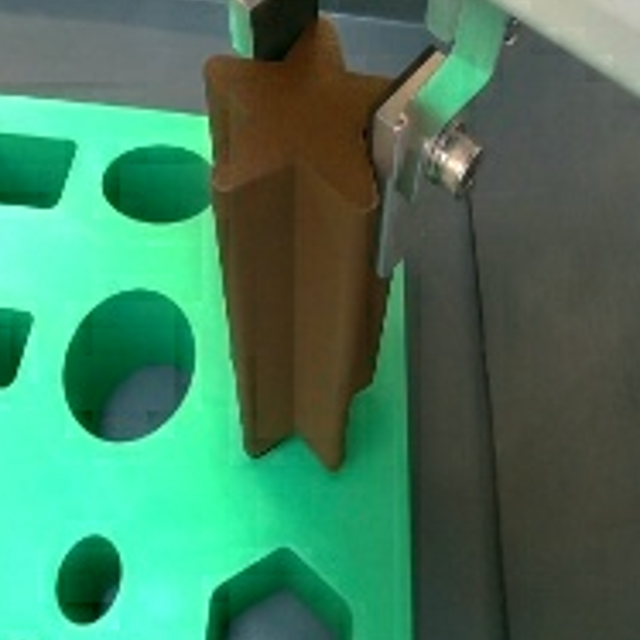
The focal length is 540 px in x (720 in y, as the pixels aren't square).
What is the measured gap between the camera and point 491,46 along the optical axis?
0.319 ft

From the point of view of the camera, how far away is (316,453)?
0.194 metres

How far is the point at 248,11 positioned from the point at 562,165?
210 mm

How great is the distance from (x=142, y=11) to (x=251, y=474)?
30.5cm

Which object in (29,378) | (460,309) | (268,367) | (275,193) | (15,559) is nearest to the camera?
(275,193)

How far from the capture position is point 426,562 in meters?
0.239

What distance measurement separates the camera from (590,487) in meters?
0.218

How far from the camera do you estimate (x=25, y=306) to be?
0.219 metres

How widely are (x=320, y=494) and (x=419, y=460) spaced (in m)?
0.078

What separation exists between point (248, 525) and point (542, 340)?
153mm

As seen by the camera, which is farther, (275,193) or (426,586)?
(426,586)

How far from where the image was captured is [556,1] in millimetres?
69

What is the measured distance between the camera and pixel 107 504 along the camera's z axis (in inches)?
7.43

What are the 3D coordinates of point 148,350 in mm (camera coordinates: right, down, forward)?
(-82, 11, 252)

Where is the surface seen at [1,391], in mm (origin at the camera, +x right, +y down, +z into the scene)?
(-124, 21, 203)

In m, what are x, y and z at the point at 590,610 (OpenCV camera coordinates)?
(0.101, 0.081, 0.203)

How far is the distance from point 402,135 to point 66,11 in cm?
37.5

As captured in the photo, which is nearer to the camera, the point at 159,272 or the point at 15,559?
the point at 15,559

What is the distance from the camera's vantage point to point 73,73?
1.169 ft

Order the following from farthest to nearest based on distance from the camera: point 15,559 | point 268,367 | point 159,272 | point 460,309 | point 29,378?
1. point 460,309
2. point 159,272
3. point 29,378
4. point 15,559
5. point 268,367

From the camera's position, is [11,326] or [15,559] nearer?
[15,559]

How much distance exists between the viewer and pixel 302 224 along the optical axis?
12.4 centimetres

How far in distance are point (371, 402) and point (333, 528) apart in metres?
0.041
